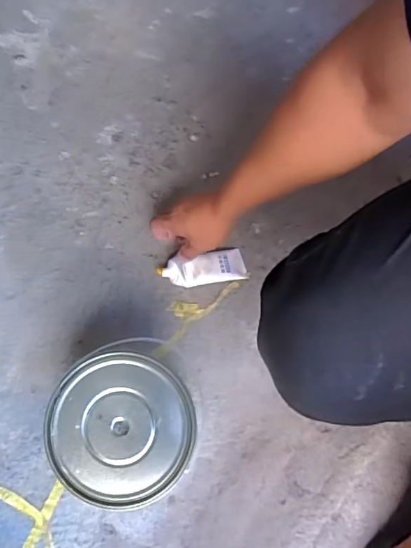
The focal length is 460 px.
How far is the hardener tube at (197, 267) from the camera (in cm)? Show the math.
Endpoints: (158, 273), (245, 264)
True span ≈ 12.9 cm
Apparent span = √((245 - 158)² + (273 - 264)²) = 87 px
Distance = focal length · true span / apparent span = 460 · 12.9 / 87 = 68.2 cm
